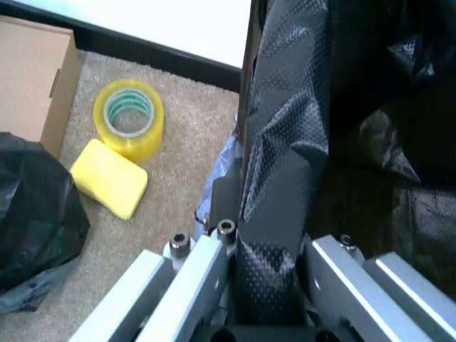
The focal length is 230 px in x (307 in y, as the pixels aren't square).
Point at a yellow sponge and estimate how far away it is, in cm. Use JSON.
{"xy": [103, 174], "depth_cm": 37.9}
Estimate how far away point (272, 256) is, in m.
0.09
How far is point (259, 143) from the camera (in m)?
0.09
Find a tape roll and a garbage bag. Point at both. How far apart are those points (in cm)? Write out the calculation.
Tape roll: pixel (122, 96), depth ≈ 43.6 cm
Garbage bag: pixel (45, 224), depth ≈ 27.2 cm
Gap in the image plane ≈ 15.6 cm
Depth gap = 43.6 − 27.2 = 16.4 cm
Distance = √(gap in the image plane² + depth gap²) = √(15.6² + 16.4²) = 22.6 cm
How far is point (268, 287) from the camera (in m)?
0.08
